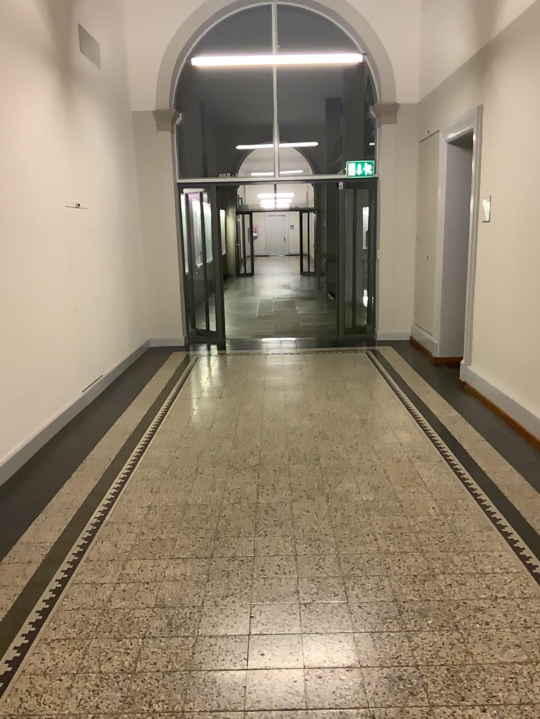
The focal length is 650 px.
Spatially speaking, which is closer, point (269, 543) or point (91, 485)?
point (269, 543)

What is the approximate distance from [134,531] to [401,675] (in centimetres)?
163

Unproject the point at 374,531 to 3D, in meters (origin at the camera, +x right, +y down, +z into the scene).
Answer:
(0.53, 0.87, 3.30)

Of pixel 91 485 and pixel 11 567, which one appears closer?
pixel 11 567

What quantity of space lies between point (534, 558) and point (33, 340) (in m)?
3.52

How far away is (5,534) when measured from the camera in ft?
11.0

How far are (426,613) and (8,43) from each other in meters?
4.21

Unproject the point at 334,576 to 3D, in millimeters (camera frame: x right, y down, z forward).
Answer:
(283, 959, 2871)

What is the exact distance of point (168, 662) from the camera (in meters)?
2.32

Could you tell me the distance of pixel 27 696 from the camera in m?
2.17

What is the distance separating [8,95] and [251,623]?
11.9 ft

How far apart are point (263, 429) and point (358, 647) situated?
2691 millimetres

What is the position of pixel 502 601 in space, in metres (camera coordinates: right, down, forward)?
(0.95, 0.98, 2.65)

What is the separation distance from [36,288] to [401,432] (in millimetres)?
2860

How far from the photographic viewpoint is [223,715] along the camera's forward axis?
2.07m

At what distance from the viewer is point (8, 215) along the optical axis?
4267 millimetres

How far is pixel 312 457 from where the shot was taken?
439cm

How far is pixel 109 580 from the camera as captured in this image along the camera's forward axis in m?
2.89

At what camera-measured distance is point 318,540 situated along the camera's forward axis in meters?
3.22

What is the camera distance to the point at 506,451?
14.4ft
